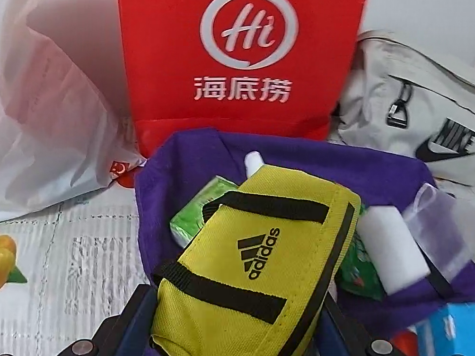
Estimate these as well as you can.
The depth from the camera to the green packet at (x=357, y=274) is 0.242 metres.
